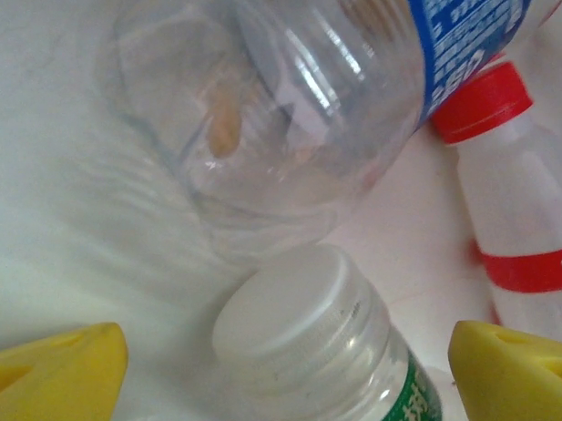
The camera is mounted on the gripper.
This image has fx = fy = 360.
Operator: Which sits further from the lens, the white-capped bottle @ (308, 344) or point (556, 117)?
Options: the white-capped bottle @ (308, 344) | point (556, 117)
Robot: point (556, 117)
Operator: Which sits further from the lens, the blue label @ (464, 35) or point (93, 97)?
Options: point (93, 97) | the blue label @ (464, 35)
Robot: point (93, 97)
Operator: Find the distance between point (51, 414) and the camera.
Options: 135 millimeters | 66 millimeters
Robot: 66 millimeters
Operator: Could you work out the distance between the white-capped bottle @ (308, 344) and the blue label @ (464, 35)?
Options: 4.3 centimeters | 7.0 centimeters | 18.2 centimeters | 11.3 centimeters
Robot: 7.0 centimeters
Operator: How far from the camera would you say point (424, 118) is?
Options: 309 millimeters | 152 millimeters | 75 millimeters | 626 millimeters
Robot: 75 millimeters
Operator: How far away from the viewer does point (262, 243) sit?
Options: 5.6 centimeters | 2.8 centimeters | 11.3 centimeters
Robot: 11.3 centimeters
